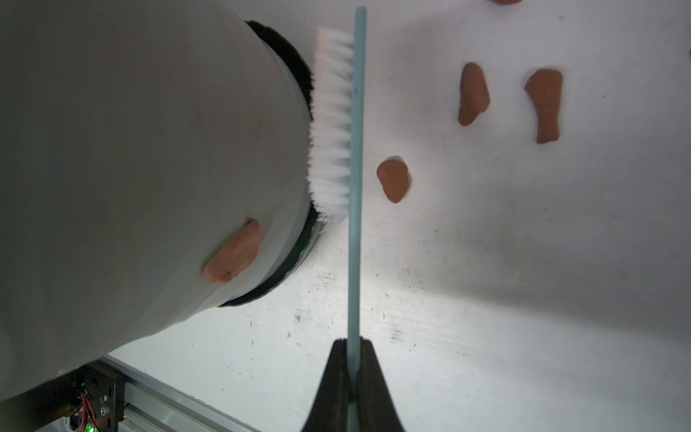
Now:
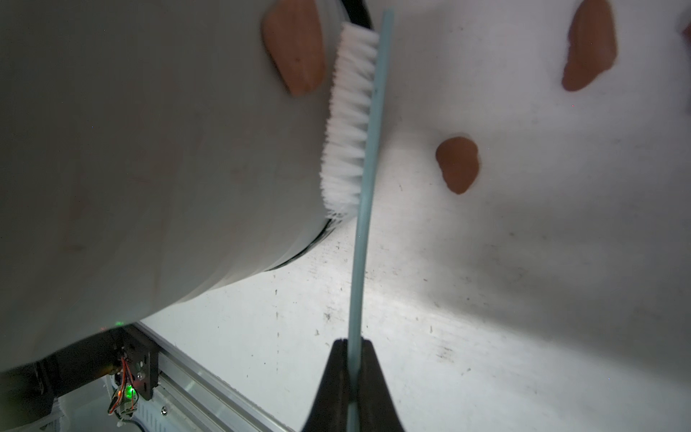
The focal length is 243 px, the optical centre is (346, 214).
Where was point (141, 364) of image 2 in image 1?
[105, 398]
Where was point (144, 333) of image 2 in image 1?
[110, 365]
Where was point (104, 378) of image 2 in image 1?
[57, 423]
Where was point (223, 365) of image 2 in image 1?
[197, 383]
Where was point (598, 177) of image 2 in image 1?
[487, 185]
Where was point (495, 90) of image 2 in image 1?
[416, 124]
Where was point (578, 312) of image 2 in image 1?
[485, 286]
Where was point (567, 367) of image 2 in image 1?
[483, 331]
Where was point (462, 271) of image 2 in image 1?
[403, 264]
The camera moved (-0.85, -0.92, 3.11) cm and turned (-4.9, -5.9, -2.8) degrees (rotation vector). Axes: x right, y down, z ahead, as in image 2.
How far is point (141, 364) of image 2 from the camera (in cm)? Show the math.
Match in image 1: (105, 398)
Lens distortion: small, but non-square pixels can throw off triangulation
Depth ≈ 29.1 cm
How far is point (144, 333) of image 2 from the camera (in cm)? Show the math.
Match in image 1: (110, 365)
Lens distortion: small, but non-square pixels can throw off triangulation
Depth ≈ 30.8 cm
